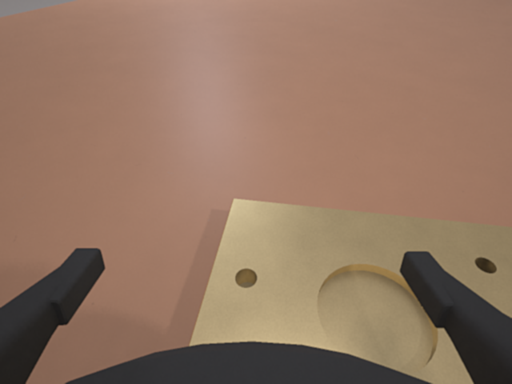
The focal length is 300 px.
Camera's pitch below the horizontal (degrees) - 42 deg
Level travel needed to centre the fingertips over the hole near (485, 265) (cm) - 11 centimetres
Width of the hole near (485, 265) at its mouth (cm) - 1 centimetre
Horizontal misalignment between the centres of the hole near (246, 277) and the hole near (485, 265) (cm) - 11 centimetres
